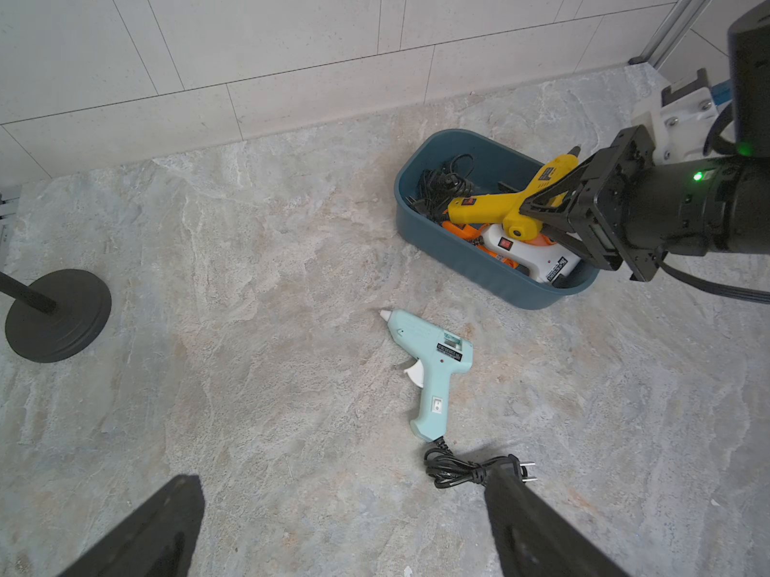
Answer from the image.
Prompt: Reading the image from its top edge downward, does the pale blue glue gun seen at x=441, y=351 come before the yellow glue gun seen at x=492, y=208?
[a] yes
[b] no
Response: b

Prompt: In the unaltered camera image, is the pale blue glue gun seen at x=441, y=351 to the left or right of the gripper?
[a] left
[b] right
Response: b

Prompt: Compared with the pale blue glue gun seen at x=441, y=351, does the yellow glue gun seen at x=492, y=208 have more room between it and the photo's top edge?
[a] yes
[b] no
Response: b

